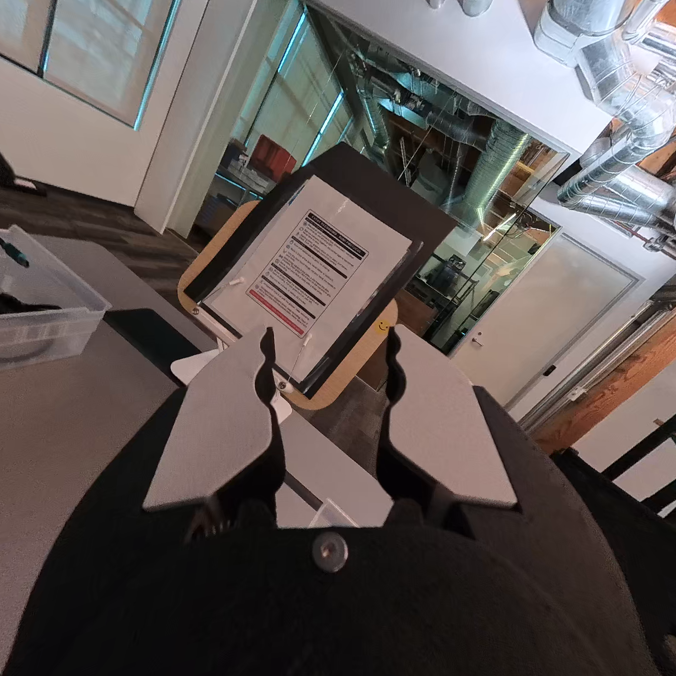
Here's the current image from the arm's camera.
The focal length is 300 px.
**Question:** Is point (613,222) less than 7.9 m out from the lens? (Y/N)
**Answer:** Y

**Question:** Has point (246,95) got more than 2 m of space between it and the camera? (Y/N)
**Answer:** Y

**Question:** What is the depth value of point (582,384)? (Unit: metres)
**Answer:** About 3.89 m

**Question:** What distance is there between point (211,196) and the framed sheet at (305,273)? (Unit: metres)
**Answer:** About 3.70 m

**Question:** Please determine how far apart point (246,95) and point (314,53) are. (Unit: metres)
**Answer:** About 1.74 m

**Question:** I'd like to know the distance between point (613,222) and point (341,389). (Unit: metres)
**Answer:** About 4.17 m

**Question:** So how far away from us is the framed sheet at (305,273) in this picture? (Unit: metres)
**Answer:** About 0.50 m

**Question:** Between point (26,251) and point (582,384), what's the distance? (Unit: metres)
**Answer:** About 5.05 m

